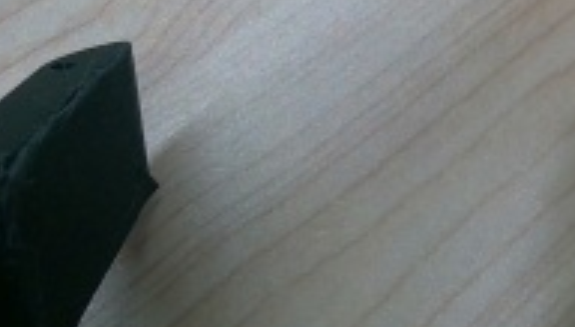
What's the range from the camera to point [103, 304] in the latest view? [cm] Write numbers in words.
ten centimetres
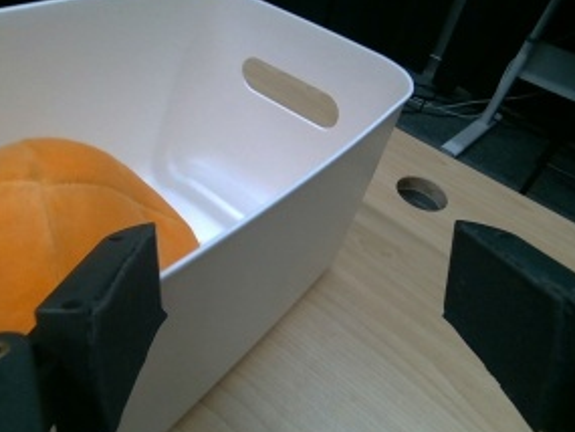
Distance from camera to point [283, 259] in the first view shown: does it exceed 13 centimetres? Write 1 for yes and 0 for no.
0
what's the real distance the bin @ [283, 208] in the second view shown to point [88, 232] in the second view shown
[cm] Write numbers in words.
seven centimetres
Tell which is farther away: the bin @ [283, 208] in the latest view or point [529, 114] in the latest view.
point [529, 114] in the latest view
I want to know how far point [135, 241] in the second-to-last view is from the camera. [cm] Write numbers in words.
eleven centimetres
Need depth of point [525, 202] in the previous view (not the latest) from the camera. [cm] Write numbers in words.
ten centimetres
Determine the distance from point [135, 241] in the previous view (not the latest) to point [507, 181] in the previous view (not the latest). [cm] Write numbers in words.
six centimetres
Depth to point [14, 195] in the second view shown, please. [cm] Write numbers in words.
thirteen centimetres
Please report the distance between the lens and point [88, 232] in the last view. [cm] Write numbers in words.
fourteen centimetres
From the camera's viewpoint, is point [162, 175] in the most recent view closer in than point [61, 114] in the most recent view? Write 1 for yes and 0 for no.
0
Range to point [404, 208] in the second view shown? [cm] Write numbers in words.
forty centimetres
